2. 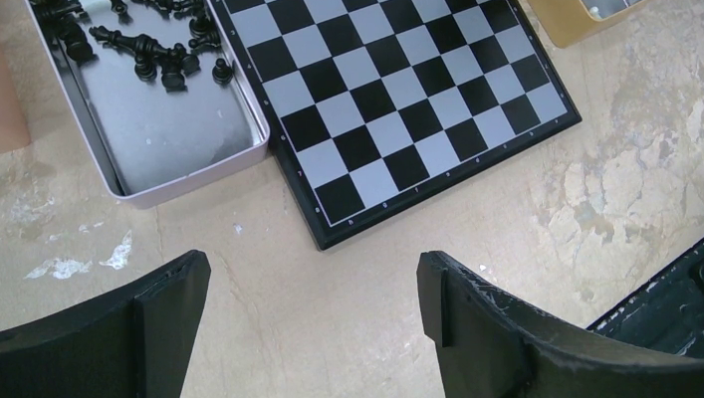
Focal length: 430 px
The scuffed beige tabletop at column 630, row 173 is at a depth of 43.4 cm.
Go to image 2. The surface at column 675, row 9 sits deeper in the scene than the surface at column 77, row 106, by 19.8 cm.
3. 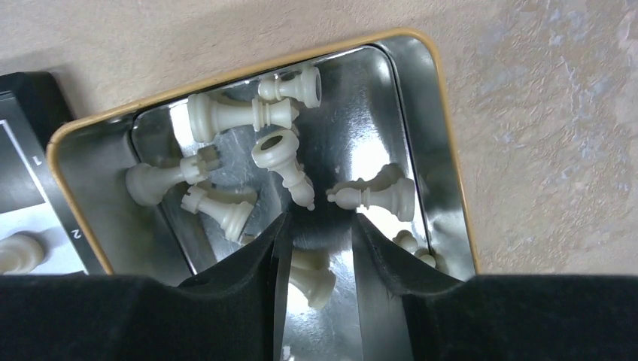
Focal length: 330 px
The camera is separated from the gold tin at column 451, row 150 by 10.0 cm.
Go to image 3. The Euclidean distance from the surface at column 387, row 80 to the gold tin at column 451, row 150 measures 5.2 cm.
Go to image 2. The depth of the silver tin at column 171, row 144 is 33.0 cm.
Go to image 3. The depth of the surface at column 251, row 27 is 12.9 cm.
